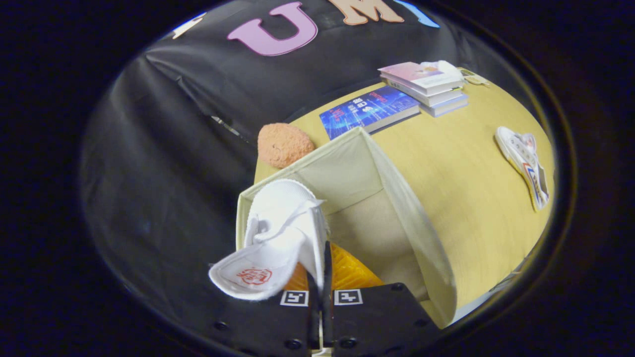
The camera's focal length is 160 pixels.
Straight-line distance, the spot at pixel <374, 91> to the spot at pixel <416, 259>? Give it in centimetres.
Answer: 52.2 centimetres
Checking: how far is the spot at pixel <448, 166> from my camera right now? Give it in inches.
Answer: 9.5 inches
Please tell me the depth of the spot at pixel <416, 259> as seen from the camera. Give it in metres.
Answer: 0.190 metres
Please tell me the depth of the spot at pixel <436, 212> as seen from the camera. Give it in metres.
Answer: 0.216 metres
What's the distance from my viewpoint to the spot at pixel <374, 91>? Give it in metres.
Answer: 0.418 metres
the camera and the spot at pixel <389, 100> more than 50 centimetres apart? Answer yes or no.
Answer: no
